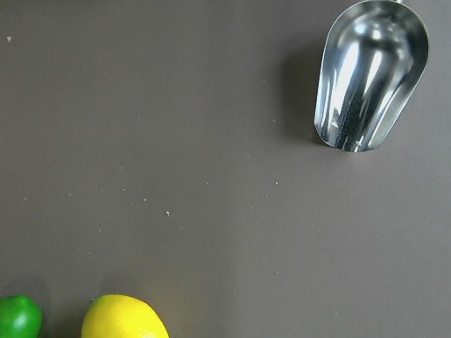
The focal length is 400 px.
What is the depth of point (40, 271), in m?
0.402
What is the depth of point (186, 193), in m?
0.407
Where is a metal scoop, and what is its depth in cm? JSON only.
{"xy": [370, 75], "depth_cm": 39.5}
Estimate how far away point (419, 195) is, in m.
0.400
